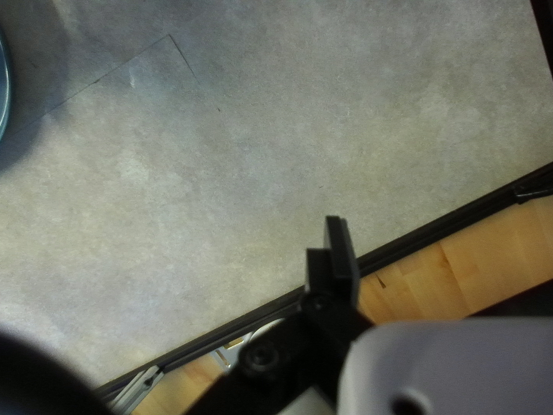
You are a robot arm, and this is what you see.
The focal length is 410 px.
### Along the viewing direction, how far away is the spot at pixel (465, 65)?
0.391 m

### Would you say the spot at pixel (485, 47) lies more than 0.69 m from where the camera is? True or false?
false

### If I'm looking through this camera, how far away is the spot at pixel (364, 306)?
0.506 m

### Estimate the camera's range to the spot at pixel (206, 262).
0.463 m

